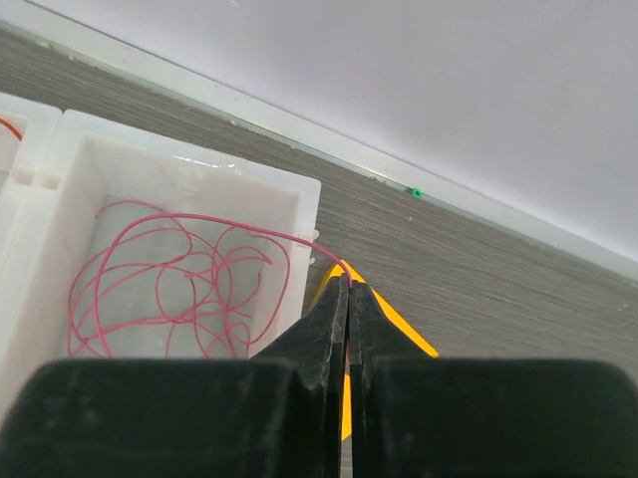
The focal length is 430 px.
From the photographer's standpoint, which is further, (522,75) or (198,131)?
(198,131)

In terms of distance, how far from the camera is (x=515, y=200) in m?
0.374

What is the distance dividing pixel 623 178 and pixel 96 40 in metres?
0.396

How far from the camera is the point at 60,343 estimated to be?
0.779ft

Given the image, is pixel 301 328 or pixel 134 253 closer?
pixel 301 328

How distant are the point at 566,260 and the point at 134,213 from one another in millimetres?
354

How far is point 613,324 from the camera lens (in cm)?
37.1

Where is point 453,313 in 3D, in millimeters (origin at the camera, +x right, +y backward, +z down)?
(103, -322, 57)

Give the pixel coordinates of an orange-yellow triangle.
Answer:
[405, 329]

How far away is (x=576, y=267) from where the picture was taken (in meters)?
0.375

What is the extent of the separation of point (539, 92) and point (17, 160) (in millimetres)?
277

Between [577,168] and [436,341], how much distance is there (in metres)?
0.171

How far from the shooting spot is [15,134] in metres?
0.207

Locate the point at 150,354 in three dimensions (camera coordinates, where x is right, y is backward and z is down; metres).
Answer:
(-0.095, -0.251, 0.065)

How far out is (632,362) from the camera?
1.202ft

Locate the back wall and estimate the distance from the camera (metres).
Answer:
[529,90], 0.257 metres

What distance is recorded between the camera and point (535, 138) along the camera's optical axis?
0.970ft

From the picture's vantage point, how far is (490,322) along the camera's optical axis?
33.0cm

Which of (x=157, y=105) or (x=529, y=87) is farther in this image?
(x=157, y=105)

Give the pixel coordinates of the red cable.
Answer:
(180, 280)
